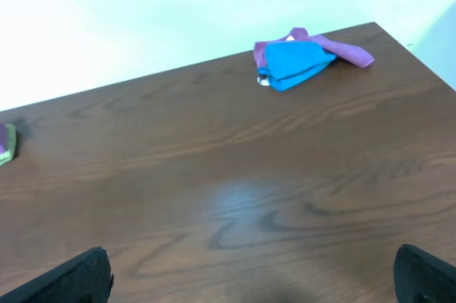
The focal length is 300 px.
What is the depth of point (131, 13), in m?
0.736
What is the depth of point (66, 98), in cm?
82.0
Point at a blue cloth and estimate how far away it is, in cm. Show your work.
Position in the image: (297, 58)
Edge pixels: (264, 75), (317, 44)
Span in the image = sqrt((317 - 264)^2 + (75 - 44)^2) = 61 px
Actual span: about 14.2 cm
Depth = focal length * actual span / span in the image = 300 * 14.2 / 61 = 69.8 cm
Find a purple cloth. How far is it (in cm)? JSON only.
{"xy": [347, 51], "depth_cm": 70.5}
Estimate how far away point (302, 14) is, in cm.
82.2
